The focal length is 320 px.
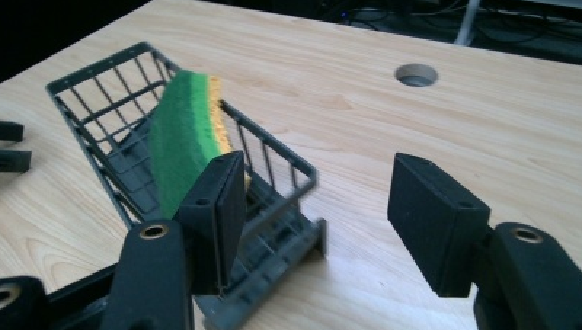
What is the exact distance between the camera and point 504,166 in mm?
280

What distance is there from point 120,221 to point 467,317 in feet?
0.947

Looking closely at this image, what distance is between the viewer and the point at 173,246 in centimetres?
6.2

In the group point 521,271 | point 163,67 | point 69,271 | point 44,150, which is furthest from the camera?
point 163,67

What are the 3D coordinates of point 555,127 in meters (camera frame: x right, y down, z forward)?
(0.254, -0.036, 0.301)

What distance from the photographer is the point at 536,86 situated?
34.3cm

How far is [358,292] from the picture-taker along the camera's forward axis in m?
0.224

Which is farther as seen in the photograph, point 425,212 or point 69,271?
point 69,271

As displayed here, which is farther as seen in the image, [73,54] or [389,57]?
[73,54]

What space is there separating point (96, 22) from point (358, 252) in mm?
973

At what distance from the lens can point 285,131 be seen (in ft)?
1.116

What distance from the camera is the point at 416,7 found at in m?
1.800

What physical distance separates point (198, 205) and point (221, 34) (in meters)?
0.496

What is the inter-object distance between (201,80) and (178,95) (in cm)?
1.8

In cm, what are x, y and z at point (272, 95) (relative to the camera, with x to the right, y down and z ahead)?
(-2.2, -8.5, 38.5)

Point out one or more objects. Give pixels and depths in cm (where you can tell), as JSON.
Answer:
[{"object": "basket", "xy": [93, 90]}, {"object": "sponge", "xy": [184, 140], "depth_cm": 18.5}]

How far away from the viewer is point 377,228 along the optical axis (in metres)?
0.254

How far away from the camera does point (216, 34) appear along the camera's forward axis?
1.670 ft
